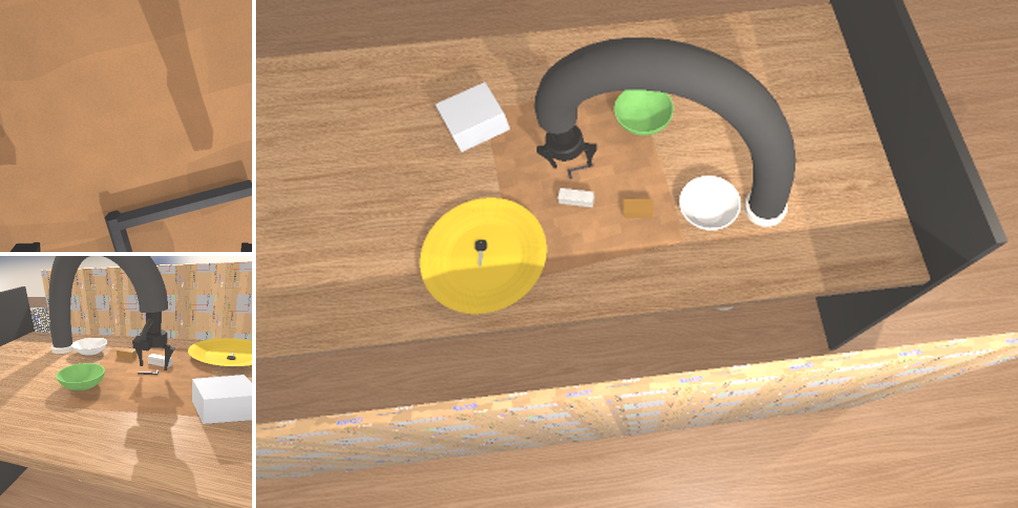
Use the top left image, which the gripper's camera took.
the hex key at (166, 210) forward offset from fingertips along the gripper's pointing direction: 0.6 in
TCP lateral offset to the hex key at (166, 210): right by 0.4 in
